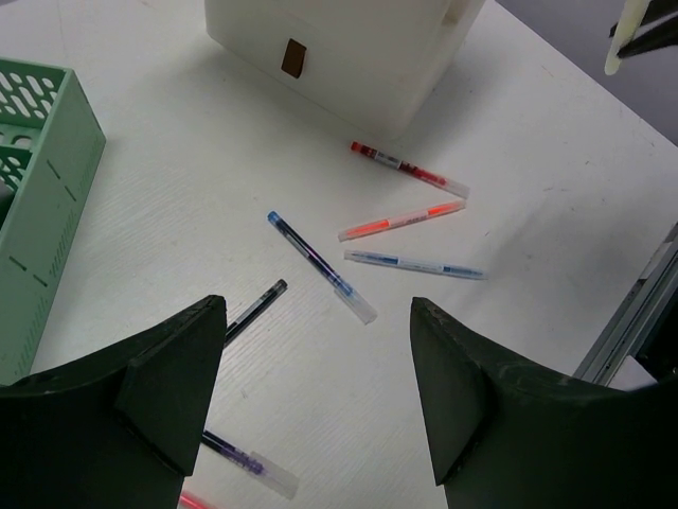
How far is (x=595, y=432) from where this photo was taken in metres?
0.05

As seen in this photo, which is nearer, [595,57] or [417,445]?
[417,445]

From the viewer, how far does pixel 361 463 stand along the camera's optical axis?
340 mm

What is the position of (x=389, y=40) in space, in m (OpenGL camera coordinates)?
(0.053, 0.197, -0.374)

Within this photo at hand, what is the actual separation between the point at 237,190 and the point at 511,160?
0.33 metres

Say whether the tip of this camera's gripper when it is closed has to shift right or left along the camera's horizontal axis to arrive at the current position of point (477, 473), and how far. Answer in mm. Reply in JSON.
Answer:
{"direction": "right", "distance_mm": 34}

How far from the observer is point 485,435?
75mm

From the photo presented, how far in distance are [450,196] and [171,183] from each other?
0.975 feet

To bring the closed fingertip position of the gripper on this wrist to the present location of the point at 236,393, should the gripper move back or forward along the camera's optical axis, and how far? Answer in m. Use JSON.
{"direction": "forward", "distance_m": 0.193}

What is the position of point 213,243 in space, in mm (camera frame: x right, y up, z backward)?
(-111, 14, -391)

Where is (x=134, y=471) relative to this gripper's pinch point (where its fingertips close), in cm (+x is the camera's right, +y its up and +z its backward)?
(-3.4, -2.6, 6.7)

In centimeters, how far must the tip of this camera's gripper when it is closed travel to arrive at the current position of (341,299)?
24.5

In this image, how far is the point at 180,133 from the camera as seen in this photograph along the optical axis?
43.2 centimetres

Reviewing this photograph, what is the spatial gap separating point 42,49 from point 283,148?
278mm

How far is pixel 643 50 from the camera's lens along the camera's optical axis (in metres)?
0.23

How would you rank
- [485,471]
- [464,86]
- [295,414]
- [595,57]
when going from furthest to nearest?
[595,57]
[464,86]
[295,414]
[485,471]

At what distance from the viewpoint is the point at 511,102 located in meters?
0.55

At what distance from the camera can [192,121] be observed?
0.44 metres

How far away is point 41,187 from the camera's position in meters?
0.31

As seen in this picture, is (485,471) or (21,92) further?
(21,92)

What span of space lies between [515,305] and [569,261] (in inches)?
3.79

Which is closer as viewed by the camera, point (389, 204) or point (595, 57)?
point (389, 204)

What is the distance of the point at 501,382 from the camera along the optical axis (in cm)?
7.2

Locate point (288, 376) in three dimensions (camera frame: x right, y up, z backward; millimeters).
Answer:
(-36, -101, -356)

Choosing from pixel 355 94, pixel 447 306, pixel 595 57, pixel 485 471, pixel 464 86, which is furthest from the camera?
pixel 595 57

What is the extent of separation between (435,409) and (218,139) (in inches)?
15.56

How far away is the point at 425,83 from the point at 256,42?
0.626 ft
